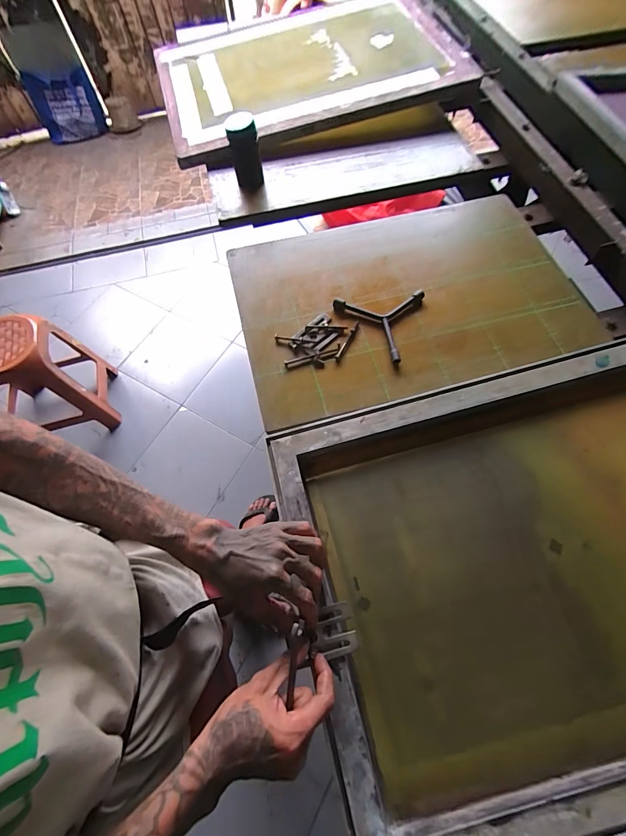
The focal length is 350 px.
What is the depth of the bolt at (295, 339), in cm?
59.6
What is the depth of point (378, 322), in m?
0.601
